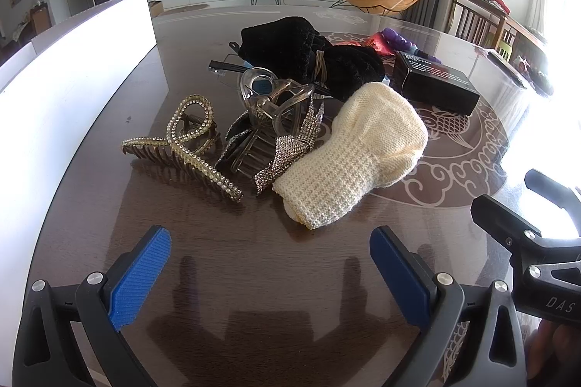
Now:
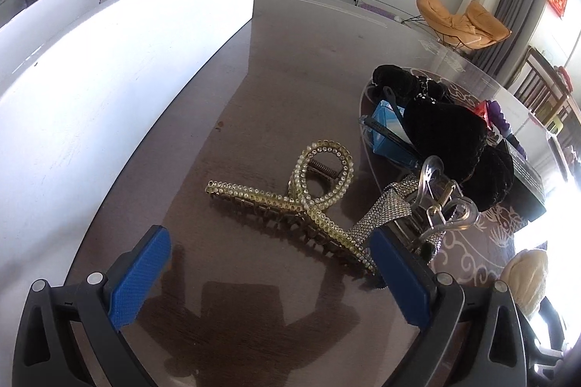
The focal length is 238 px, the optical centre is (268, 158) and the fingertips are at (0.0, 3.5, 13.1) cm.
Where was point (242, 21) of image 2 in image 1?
[148, 48]
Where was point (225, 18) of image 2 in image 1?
[128, 49]
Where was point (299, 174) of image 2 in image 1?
[171, 125]
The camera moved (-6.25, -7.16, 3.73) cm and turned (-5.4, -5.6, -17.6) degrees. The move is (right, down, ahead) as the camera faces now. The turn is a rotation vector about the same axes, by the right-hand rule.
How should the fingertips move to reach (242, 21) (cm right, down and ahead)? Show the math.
In image 1: (148, 48)
Lens distortion: too large to triangulate
Estimated depth ≈ 27.8 cm
Right of the camera ≈ -3.4 cm
Down from the camera ≈ -18.3 cm
From the fingertips = (right, down, depth) - fingertips = (-3.4, -18.3, 27.8) - (0.0, 3.5, 13.1) = (-3.4, -21.8, 14.7) cm
Would the fingertips close on that exact spot? no
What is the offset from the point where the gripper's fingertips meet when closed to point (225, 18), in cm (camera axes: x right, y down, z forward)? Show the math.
In image 1: (128, 49)
Lens distortion: too large to triangulate
Estimated depth ≈ 22.7 cm
Right of the camera ≈ -4.8 cm
Down from the camera ≈ -15.6 cm
From the fingertips = (right, down, depth) - fingertips = (-4.8, -15.6, 22.7) - (0.0, 3.5, 13.1) = (-4.8, -19.1, 9.6) cm
Would the fingertips close on that exact spot? no
